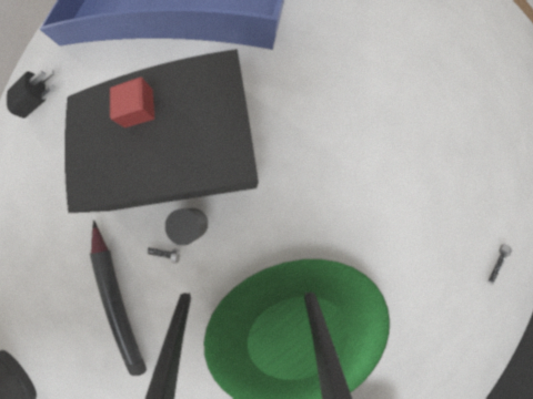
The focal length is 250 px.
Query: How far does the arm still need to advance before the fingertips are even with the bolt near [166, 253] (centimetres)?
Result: about 3.3 centimetres
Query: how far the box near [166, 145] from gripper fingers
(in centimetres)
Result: about 10.1 centimetres
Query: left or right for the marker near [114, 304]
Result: left
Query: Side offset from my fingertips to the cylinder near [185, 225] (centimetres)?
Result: 3.8 centimetres to the left
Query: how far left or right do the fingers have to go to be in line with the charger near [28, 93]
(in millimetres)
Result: 209 millimetres to the left
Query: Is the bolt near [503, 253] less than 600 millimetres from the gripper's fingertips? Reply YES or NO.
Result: YES
